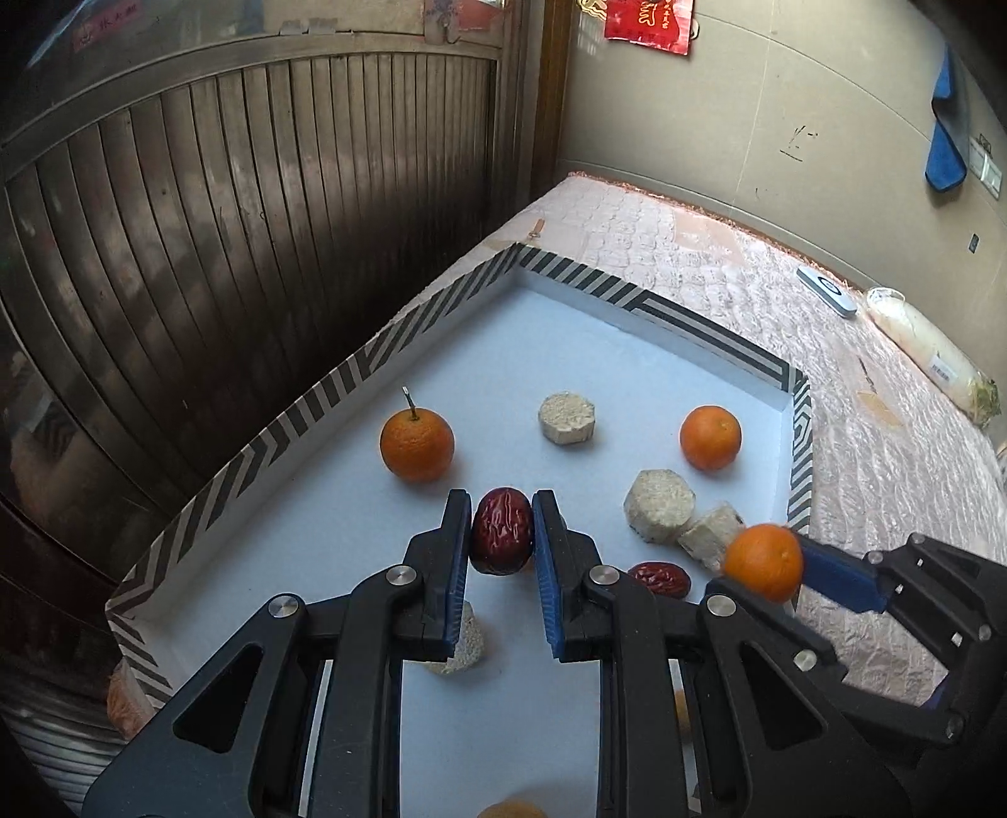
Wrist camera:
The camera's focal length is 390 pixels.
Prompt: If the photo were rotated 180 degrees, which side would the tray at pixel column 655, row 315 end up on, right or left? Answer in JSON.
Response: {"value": "left"}

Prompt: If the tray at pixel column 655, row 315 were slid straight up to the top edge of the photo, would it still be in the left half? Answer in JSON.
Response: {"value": "no"}

